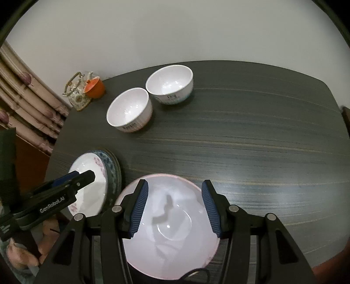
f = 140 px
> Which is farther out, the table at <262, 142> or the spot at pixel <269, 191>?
the table at <262, 142>
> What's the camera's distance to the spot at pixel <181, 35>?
29.7 centimeters
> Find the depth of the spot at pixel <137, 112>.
32.1 centimeters
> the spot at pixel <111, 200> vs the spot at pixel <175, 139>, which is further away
the spot at pixel <175, 139>
